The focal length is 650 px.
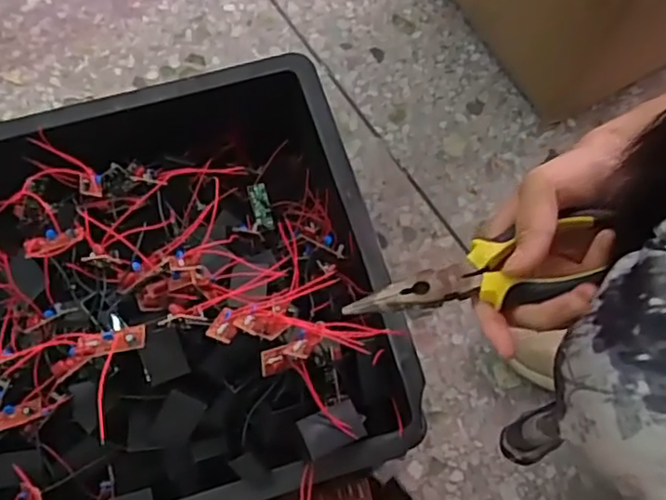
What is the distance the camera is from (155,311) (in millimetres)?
467

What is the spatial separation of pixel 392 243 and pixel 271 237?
15.8 centimetres

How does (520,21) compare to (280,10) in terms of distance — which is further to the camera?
(280,10)

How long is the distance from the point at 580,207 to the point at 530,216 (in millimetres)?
39

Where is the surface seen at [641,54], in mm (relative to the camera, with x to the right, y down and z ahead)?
(336, -213, 707)

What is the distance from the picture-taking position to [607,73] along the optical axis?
702mm

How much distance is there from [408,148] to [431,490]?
0.37 m

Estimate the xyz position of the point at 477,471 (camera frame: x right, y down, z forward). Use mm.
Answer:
(140, 215, 628)

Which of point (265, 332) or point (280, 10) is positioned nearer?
point (265, 332)

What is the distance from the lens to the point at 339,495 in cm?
50.7

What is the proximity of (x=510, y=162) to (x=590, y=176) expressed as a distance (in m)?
0.37

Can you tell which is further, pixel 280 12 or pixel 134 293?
pixel 280 12

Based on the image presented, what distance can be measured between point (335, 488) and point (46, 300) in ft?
0.89

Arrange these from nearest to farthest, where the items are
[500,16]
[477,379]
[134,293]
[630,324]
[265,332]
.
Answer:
[630,324] → [265,332] → [134,293] → [477,379] → [500,16]

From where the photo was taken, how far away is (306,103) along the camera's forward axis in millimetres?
561

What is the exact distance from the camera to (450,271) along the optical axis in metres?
0.37

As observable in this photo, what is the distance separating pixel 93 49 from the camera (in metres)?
0.79

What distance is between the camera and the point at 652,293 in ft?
0.88

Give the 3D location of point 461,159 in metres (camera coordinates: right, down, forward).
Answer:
(0.147, -0.104, 0.743)

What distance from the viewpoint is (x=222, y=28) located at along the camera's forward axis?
805mm

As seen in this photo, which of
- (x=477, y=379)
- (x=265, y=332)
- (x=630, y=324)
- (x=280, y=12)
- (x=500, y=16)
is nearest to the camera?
(x=630, y=324)

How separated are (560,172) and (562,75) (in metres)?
0.36

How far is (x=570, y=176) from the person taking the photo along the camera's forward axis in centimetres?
37.9
